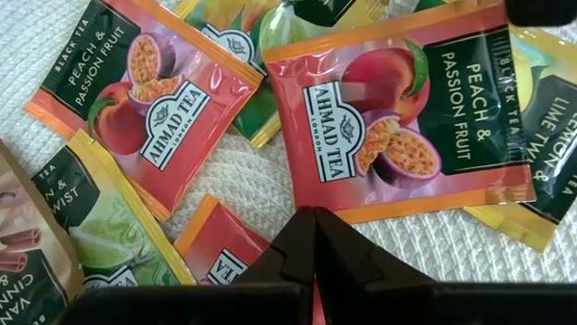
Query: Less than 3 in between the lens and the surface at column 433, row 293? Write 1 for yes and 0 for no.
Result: 1
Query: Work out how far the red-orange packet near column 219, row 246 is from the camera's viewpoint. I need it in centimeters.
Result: approx. 11 cm
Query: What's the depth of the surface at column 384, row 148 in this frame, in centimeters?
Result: approx. 10 cm
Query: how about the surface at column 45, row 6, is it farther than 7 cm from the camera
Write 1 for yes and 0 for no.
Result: 1
